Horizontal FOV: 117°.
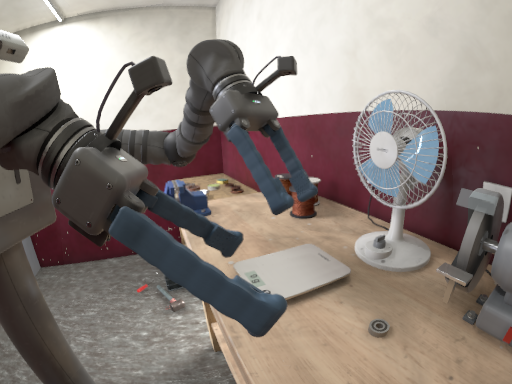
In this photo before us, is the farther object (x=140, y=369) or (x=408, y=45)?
(x=140, y=369)

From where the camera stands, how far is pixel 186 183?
2092 millimetres

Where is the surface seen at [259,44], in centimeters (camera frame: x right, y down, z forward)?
(2.3, -95.1, 142.5)

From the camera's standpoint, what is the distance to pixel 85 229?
0.14 m

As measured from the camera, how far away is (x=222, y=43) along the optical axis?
33.0 cm

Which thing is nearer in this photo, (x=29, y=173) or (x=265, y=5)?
(x=29, y=173)

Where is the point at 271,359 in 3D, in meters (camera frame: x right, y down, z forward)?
(0.022, 0.243, 0.307)

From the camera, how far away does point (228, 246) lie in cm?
28.0

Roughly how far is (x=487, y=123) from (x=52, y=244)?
10.650 feet

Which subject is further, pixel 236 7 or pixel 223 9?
pixel 223 9

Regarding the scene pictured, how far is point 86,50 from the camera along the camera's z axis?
1.78m

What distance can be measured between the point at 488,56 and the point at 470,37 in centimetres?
6.9

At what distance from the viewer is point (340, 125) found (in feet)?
3.02

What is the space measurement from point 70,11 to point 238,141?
8.912 feet

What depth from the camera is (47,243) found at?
1.99 m

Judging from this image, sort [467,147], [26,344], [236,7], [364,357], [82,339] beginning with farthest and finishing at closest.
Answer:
1. [236,7]
2. [82,339]
3. [467,147]
4. [26,344]
5. [364,357]

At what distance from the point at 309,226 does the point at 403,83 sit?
0.54 metres

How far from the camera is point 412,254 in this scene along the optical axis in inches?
19.83

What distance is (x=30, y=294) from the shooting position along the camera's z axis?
1.188 feet

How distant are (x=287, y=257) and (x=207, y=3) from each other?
2651 mm

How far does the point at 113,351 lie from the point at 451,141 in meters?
1.89

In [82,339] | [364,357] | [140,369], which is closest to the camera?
[364,357]

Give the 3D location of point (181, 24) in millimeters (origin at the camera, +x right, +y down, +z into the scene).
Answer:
(-762, -1714, 2089)
